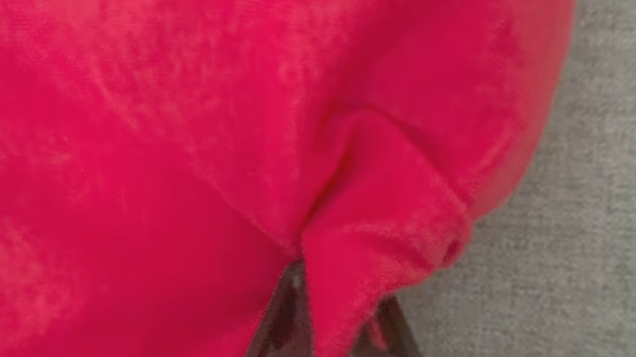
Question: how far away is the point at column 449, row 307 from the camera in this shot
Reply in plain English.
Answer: It's roughly 95 mm from the lens.

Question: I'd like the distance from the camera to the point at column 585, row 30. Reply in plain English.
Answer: Maybe 94 mm.

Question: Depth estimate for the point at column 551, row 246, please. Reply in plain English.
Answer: It's about 92 mm away.

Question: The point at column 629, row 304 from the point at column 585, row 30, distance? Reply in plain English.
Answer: Just about 45 mm.

